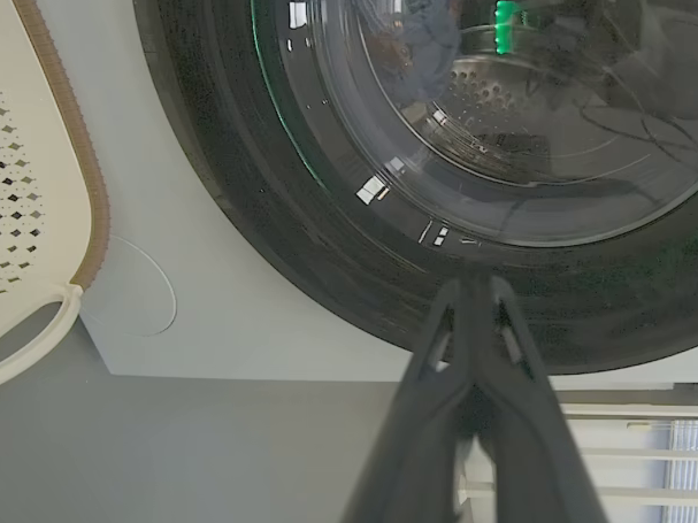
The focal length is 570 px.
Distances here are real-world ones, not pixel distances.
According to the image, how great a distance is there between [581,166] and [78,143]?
35.2cm

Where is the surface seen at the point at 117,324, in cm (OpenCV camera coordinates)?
(-20.1, 5.4, 57.0)

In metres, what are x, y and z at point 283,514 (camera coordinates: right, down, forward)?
(-0.096, 0.402, 0.987)

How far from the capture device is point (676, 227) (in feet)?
1.08

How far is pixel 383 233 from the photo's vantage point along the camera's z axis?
393 millimetres

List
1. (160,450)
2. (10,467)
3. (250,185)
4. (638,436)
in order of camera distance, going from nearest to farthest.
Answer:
(250,185), (10,467), (160,450), (638,436)

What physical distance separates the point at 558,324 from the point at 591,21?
0.683 feet

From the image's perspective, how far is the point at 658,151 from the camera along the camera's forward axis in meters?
0.33

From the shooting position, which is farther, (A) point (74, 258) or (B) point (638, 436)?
(B) point (638, 436)

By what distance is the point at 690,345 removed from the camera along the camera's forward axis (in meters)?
0.35

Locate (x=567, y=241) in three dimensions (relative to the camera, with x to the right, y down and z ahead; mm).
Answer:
(150, -12, 368)

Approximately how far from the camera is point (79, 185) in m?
0.44

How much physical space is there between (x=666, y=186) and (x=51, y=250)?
1.405 feet

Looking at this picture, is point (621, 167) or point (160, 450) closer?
point (621, 167)

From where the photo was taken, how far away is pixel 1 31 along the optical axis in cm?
39.9

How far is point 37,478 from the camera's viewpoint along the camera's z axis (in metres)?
0.57

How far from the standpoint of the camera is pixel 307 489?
1.06m

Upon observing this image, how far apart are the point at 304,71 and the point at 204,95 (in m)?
0.06

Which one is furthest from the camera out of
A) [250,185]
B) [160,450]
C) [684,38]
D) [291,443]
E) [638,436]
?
[638,436]

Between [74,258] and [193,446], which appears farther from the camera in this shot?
[193,446]

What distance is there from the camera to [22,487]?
0.56m

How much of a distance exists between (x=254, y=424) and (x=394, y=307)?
556 millimetres

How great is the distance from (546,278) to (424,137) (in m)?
0.13
